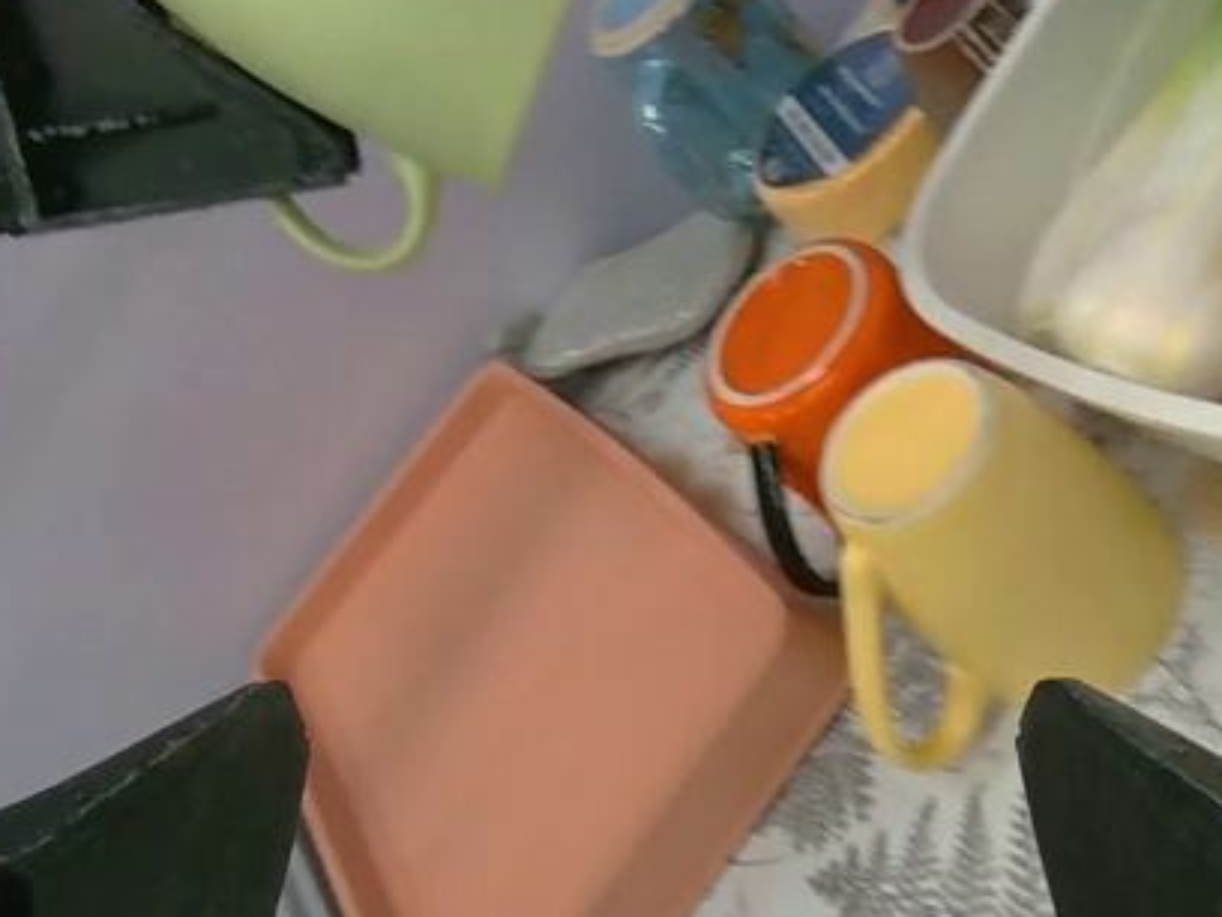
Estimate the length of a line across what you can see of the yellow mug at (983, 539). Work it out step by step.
Real size ~ 9.1 cm
Opposite edges: (843, 600), (1127, 479)
Apparent size = sqrt((1127 - 843)**2 + (600 - 479)**2) = 309 px
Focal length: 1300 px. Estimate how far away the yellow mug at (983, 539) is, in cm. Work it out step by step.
Depth = focal length * real size / apparent size = 1300 * 9.1 / 309 = 38.3 cm
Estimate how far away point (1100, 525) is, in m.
0.374
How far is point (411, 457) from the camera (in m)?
0.725
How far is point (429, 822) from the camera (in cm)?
58.6
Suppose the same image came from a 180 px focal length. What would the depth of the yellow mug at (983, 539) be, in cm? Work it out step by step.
Depth = focal length * real size / apparent size = 180 * 9.1 / 309 = 5.3 cm
